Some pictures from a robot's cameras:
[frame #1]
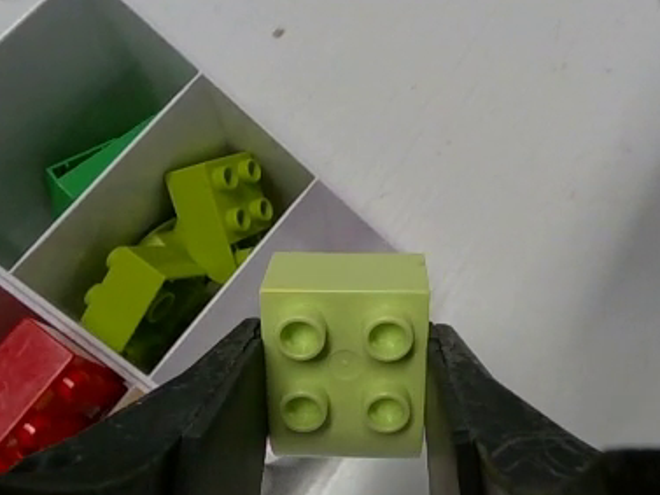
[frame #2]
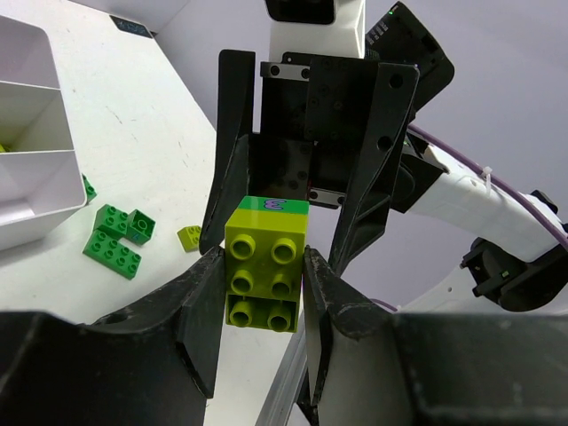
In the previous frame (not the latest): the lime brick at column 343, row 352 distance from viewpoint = 5 inches.
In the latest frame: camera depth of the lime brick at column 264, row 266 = 5 inches.
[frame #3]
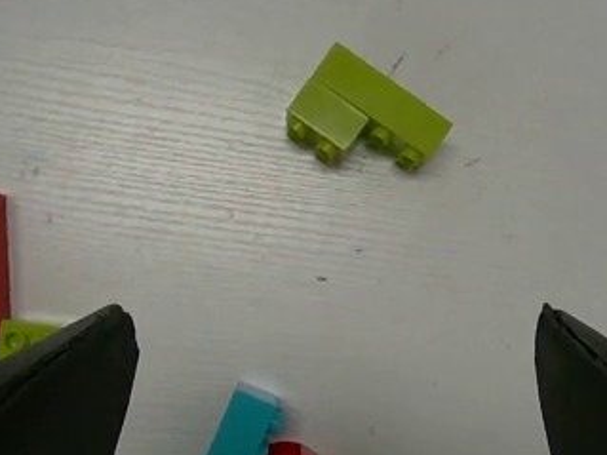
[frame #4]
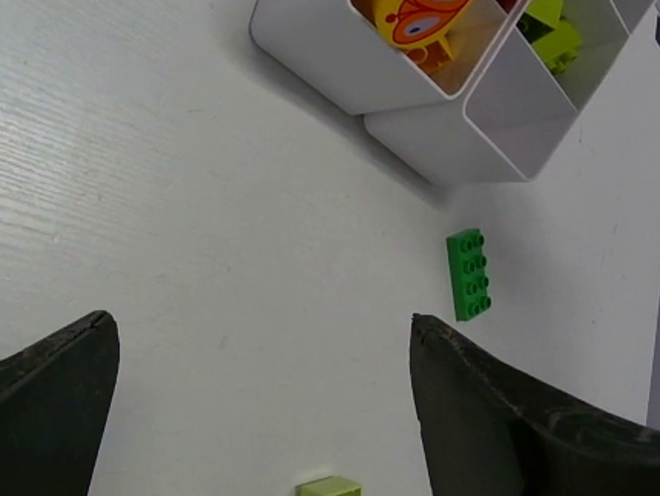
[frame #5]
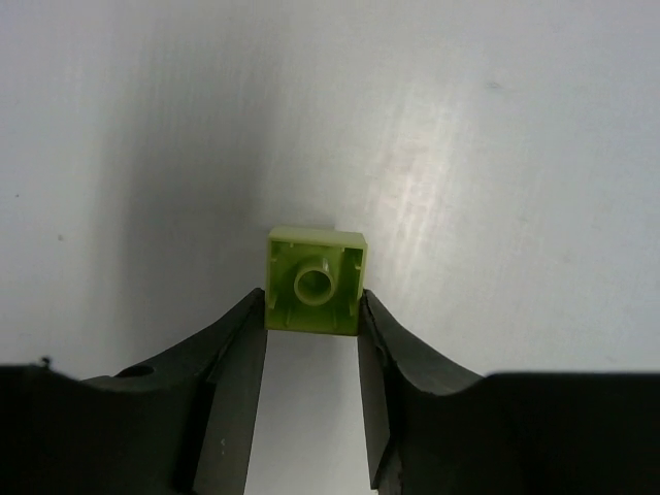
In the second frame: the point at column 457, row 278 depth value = 19 inches.
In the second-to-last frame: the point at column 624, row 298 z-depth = 27 inches.
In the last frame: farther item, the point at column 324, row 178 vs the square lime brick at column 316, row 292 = The point at column 324, row 178.
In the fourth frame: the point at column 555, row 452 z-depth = 3 inches.
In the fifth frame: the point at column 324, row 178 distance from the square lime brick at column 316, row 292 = 2 inches.
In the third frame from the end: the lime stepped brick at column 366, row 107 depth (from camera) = 13 inches.
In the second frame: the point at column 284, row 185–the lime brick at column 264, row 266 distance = 4 inches.
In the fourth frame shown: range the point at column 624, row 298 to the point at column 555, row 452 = 27 inches.
